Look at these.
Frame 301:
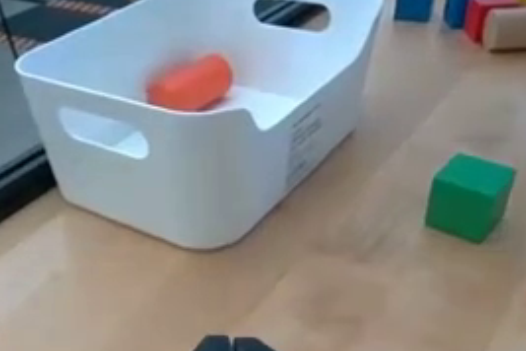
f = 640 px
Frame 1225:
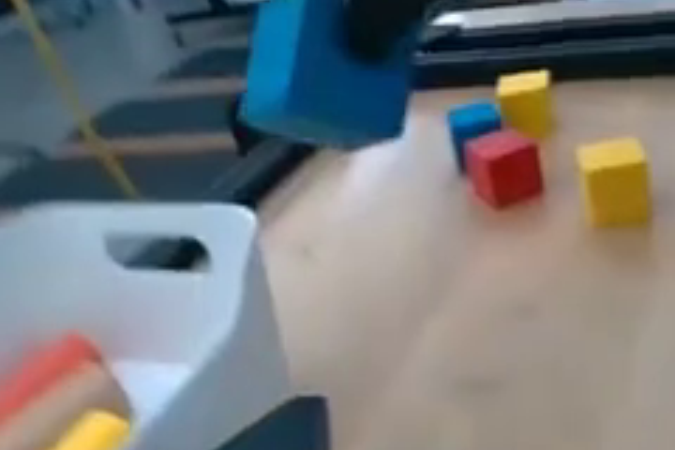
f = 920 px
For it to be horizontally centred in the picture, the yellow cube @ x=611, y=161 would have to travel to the left.
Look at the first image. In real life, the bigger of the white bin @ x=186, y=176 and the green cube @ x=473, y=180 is the white bin.
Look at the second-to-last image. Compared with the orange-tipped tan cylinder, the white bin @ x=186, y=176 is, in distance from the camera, closer.
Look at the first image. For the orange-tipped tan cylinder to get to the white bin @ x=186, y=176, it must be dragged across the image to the left.
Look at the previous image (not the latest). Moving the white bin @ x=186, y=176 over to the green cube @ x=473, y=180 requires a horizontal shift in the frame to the right.
